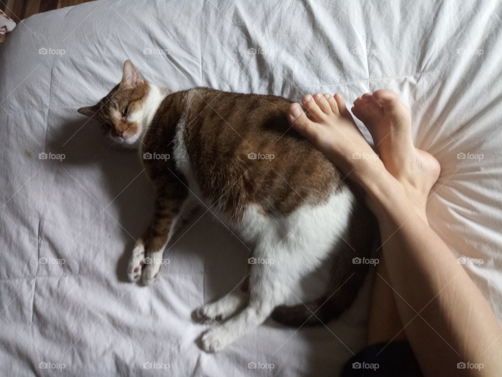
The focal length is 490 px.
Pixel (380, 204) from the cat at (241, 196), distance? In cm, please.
19.9 cm.

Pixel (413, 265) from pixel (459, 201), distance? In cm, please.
13.3 cm.

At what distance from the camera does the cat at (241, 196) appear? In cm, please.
71.8 cm.

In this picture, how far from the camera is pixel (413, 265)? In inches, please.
25.0 in.

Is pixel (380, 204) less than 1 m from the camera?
Yes.

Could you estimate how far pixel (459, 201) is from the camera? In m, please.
0.694 m.

